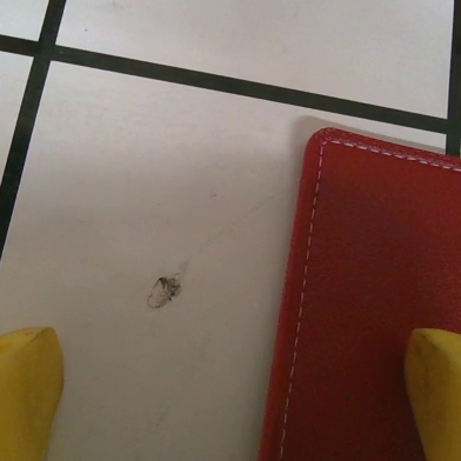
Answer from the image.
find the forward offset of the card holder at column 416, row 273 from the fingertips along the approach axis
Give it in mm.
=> 12 millimetres
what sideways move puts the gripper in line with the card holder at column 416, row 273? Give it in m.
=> 0.040 metres to the right
